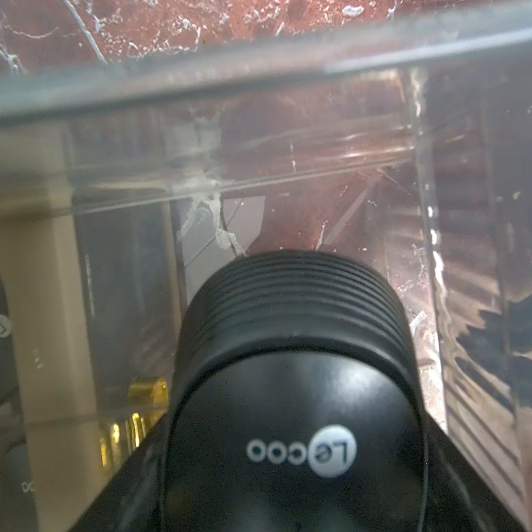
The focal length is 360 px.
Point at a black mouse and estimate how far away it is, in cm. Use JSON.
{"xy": [291, 335], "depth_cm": 6.9}
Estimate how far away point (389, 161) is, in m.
0.179
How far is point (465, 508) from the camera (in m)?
0.061
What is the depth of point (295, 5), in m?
0.178
